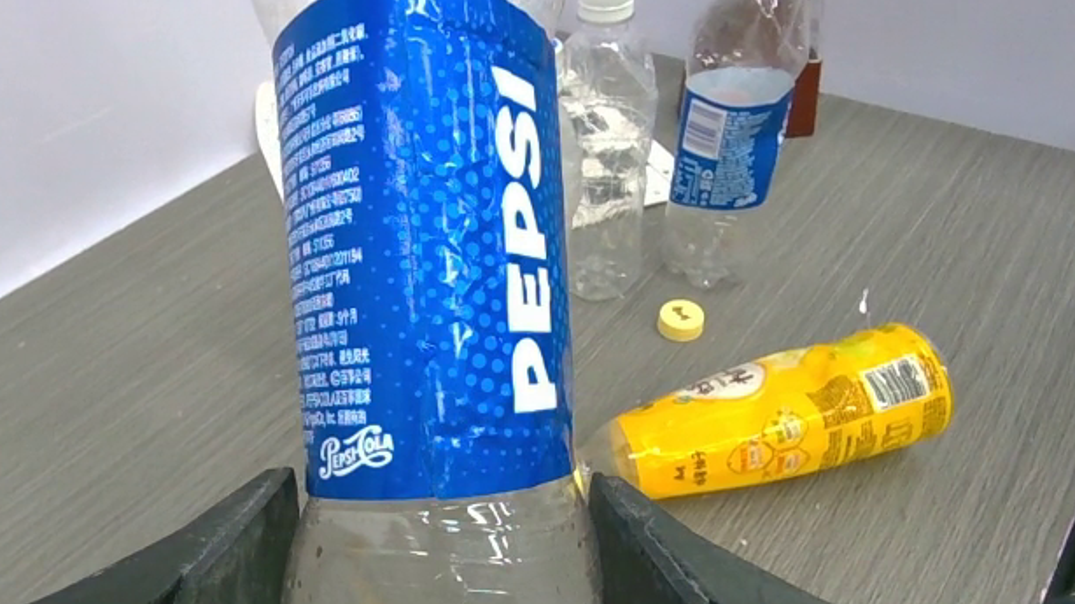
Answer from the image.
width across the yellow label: 67 mm.
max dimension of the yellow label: 175 mm.
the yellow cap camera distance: 508 mm.
